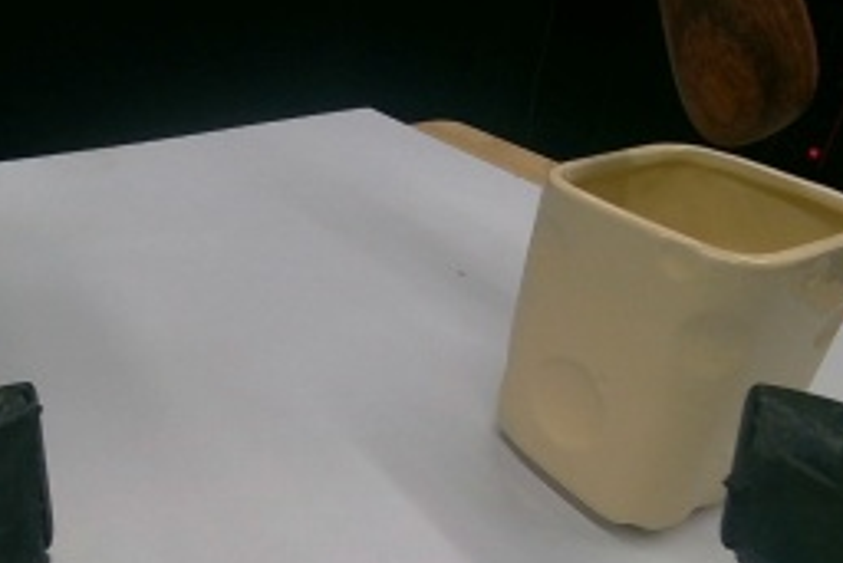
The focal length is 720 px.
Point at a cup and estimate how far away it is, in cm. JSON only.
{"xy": [686, 334], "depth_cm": 20.1}
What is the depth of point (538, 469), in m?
0.28
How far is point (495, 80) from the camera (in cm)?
134.9
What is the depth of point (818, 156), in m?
1.71
